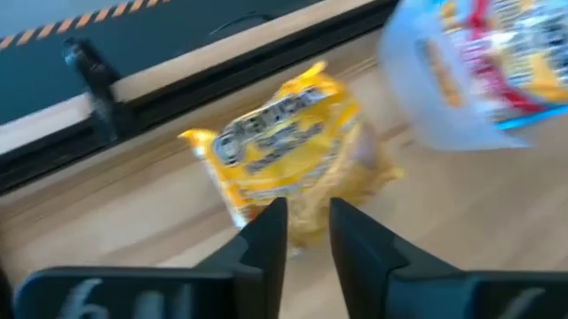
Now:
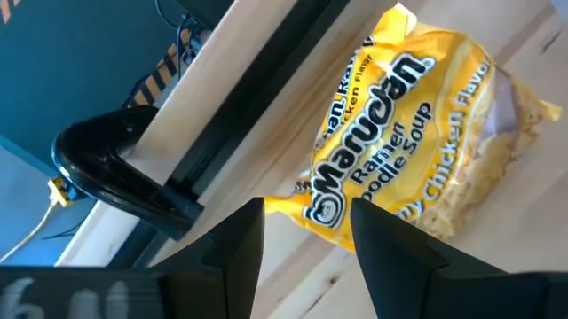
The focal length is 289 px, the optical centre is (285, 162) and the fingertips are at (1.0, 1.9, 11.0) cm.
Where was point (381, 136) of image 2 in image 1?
[286, 119]
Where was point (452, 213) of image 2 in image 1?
[317, 206]
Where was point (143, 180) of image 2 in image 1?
[109, 91]
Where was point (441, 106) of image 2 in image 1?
[328, 129]
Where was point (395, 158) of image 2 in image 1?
[290, 142]
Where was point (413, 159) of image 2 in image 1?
[300, 149]
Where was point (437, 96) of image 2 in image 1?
[326, 121]
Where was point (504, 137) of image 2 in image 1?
[364, 170]
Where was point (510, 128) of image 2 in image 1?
[369, 166]
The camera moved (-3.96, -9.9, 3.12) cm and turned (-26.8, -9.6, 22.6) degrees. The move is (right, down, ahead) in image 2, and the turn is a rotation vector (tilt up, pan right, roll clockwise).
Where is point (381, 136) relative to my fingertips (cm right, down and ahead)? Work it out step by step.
In image 1: (286, 119)
Lens distortion: small
Corrected for the turn = (286, 119) rotated by (26.8, 9.6, -22.6) degrees = (289, -47)
Shift in y = -47 - 136 = -183 px
Pixels from centre = -47 - 162 = -209 px
Depth = (focal length * move down - pixels from centre * move ahead) / shift = (289 * (-9.9) - (-209) * 3.12) / (-183) = (-2861.1 - (-652.08)) / (-183) = -2209.02 / (-183) = 12.1 cm
Right of the camera = (x - centre x) * depth / focal length = (381 - 285) * 12.1 / 289 = 4.0 cm
Down from the camera = (y - centre y) * depth / focal length = (136 - 162) * 12.1 / 289 = -1.1 cm
Offset = (right, down, depth) - fingertips = (4.0, -1.1, 12.1) - (1.0, 1.9, 11.0) = (3.0, -3.0, 1.1) cm
Would the fingertips close on that exact spot? no
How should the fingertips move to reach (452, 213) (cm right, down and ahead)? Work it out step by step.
In image 1: (317, 206)
Lens distortion: small
Corrected for the turn = (317, 206) rotated by (26.8, 9.6, -22.6) degrees = (358, 42)
Shift in y = 42 - 213 = -171 px
Pixels from centre = 42 - 162 = -120 px
Depth = (focal length * move down - pixels from centre * move ahead) / shift = (289 * (-9.9) - (-120) * 3.12) / (-171) = (-2861.1 - (-374.4)) / (-171) = -2486.7 / (-171) = 14.5 cm
Right of the camera = (x - centre x) * depth / focal length = (452 - 285) * 14.5 / 289 = 8.4 cm
Down from the camera = (y - centre y) * depth / focal length = (213 - 162) * 14.5 / 289 = 2.6 cm
Offset = (right, down, depth) - fingertips = (8.4, 2.6, 14.5) - (1.0, 1.9, 11.0) = (7.4, 0.7, 3.5) cm
Would the fingertips close on that exact spot? no
